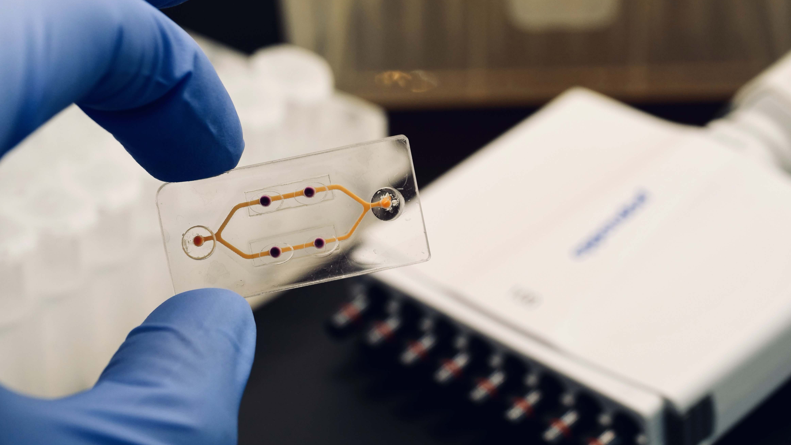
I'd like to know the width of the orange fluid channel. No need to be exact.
Just about 1 cm.
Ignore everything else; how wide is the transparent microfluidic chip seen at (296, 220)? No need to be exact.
2 cm
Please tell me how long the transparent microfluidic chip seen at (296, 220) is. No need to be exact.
About 5 cm, I think.
